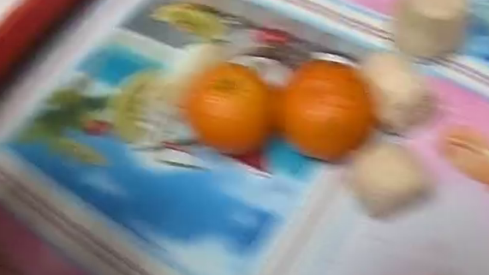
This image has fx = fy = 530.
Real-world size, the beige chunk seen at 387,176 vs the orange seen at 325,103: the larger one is the orange.
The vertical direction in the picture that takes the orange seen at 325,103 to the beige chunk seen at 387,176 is down.
